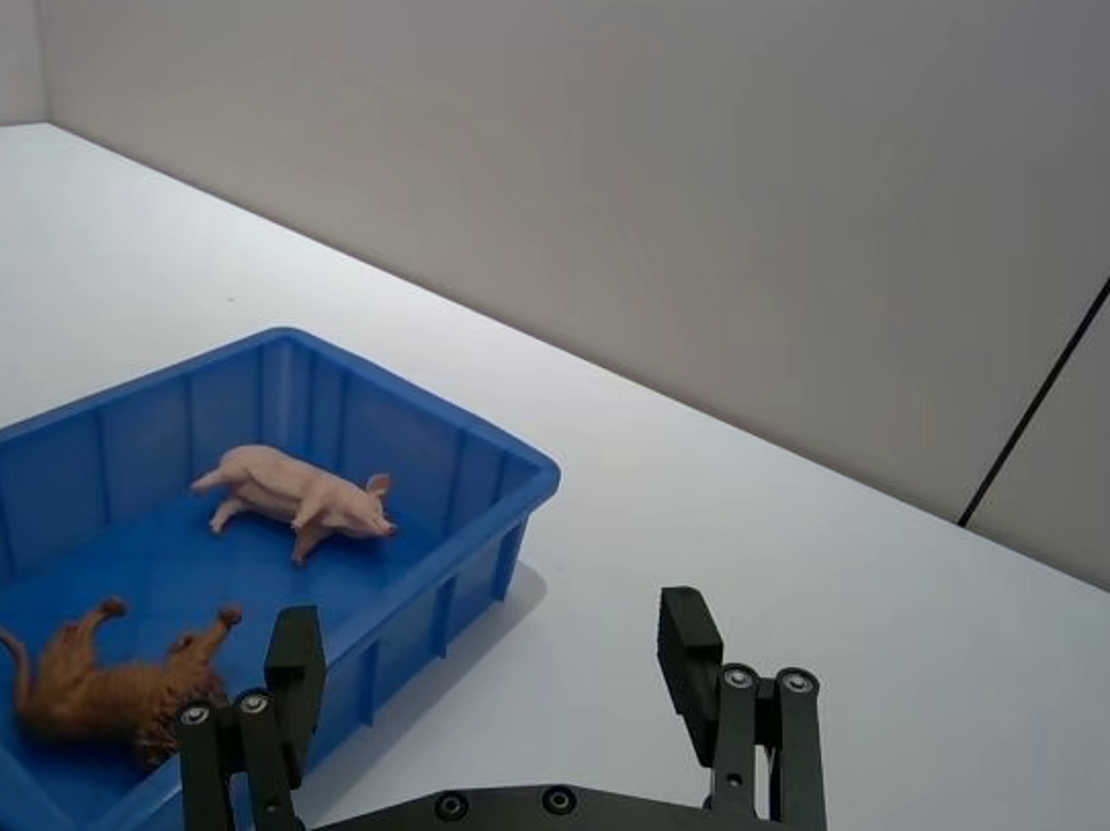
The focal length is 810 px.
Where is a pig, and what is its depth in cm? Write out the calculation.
Position in the image: (269, 484)
Edges: (193, 483), (394, 533)
Span in pixels = sqrt((394 - 193)**2 + (533 - 483)**2) = 207 px
Real span ~ 9.8 cm
Depth = focal length * real span / span in pixels = 810 * 9.8 / 207 = 38.3 cm
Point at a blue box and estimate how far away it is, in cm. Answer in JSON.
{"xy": [64, 510], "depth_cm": 35.2}
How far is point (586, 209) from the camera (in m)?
0.578
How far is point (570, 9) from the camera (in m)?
0.532
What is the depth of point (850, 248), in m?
0.485
